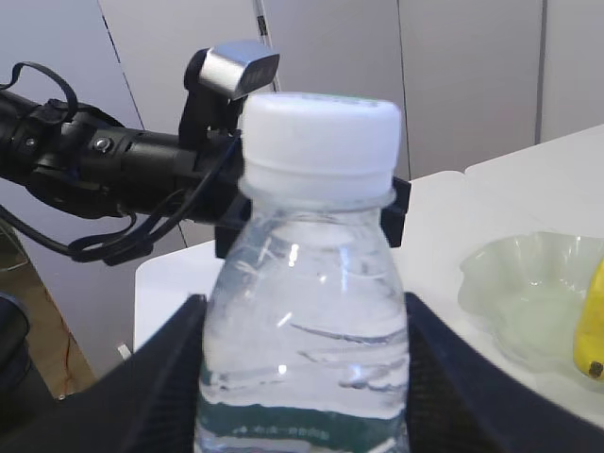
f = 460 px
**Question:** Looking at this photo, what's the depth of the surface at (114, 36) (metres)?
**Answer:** 1.212

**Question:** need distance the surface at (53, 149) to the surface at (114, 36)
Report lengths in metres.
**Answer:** 1.002

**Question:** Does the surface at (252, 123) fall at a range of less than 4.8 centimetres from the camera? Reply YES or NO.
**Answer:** NO

